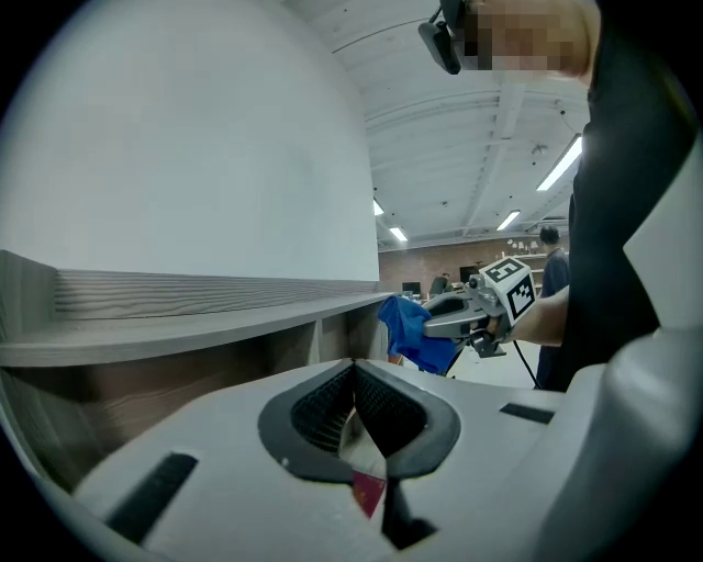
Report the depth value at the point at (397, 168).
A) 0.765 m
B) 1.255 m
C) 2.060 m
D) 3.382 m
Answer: C) 2.060 m
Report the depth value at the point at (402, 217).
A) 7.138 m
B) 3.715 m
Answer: B) 3.715 m
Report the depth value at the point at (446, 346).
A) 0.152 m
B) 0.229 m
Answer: B) 0.229 m
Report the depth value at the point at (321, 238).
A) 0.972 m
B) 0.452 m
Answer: B) 0.452 m
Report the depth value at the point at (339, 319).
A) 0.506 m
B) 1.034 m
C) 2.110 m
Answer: A) 0.506 m
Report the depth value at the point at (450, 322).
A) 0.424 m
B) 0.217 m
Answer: B) 0.217 m
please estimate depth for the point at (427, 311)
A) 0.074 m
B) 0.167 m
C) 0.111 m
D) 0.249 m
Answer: D) 0.249 m
